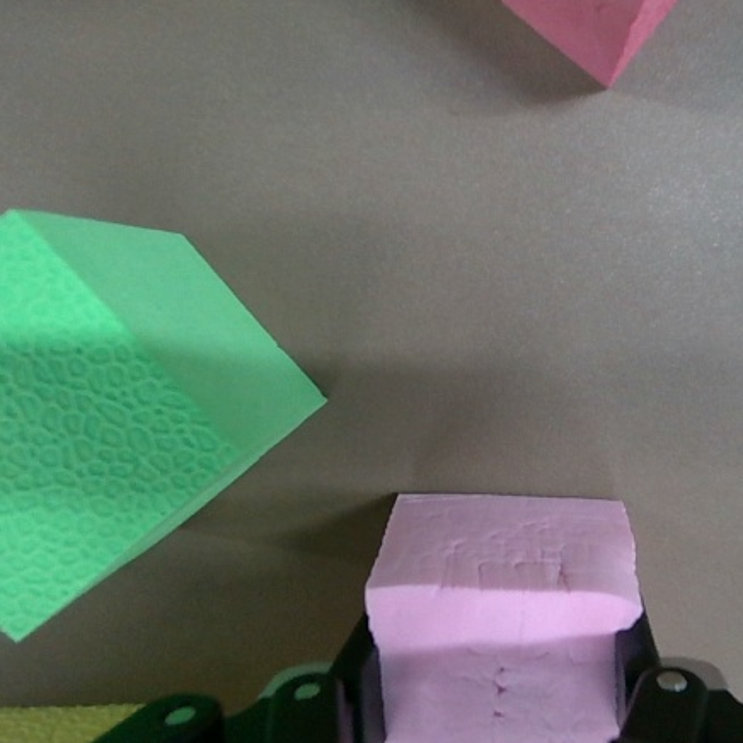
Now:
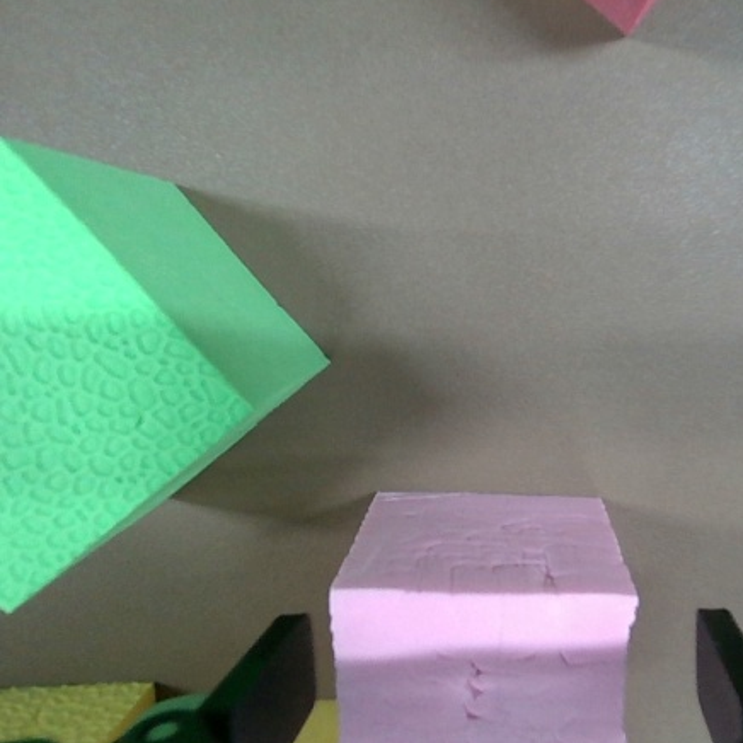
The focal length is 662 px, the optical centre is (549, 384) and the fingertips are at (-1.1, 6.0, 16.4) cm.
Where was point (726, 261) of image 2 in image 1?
[709, 301]
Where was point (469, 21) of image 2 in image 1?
[456, 78]
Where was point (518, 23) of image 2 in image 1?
[503, 78]
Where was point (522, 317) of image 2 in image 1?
[511, 356]
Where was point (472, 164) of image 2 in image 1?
[461, 212]
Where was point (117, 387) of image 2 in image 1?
[117, 435]
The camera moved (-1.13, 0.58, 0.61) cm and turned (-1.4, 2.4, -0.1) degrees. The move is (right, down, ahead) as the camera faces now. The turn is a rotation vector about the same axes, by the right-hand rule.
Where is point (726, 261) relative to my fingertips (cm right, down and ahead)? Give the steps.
Same point in image 1: (709, 301)
Lens distortion: small
Corrected for the turn = (709, 301) rotated by (1.4, -2.4, 0.1) degrees = (681, 286)
Disparity in x = 681 - 726 = -45 px
Pixels from centre = 681 - 549 = 132 px
Depth = (focal length * move right - pixels from centre * move ahead) / disparity = (662 * (-1.13) - 132 * 0.61) / (-45) = (-748.06 - 80.52) / (-45) = -828.58 / (-45) = 18.4 cm
Right of the camera = (x - centre x) * depth / focal length = (726 - 549) * 18.4 / 662 = 4.9 cm
Down from the camera = (y - centre y) * depth / focal length = (261 - 384) * 18.4 / 662 = -3.4 cm
From the fingertips = (right, down, depth) - fingertips = (4.9, -3.4, 18.4) - (-1.1, 6.0, 16.4) = (6.0, -9.4, 2.0) cm
Would closing now pinch that exact spot? no
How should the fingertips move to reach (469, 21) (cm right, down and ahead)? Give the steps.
Same point in image 1: (456, 78)
Lens distortion: small
Corrected for the turn = (456, 78) rotated by (1.4, -2.4, 0.1) degrees = (427, 56)
Disparity in x = 427 - 469 = -42 px
Pixels from centre = 427 - 549 = -122 px
Depth = (focal length * move right - pixels from centre * move ahead) / disparity = (662 * (-1.13) - (-122) * 0.61) / (-42) = (-748.06 - (-74.42)) / (-42) = -673.64 / (-42) = 16.0 cm
Right of the camera = (x - centre x) * depth / focal length = (469 - 549) * 16.0 / 662 = -1.9 cm
Down from the camera = (y - centre y) * depth / focal length = (21 - 384) * 16.0 / 662 = -8.8 cm
From the fingertips = (right, down, depth) - fingertips = (-1.9, -8.8, 16.0) - (-1.1, 6.0, 16.4) = (-0.8, -14.8, -0.4) cm
Would closing now pinch that exact spot? no
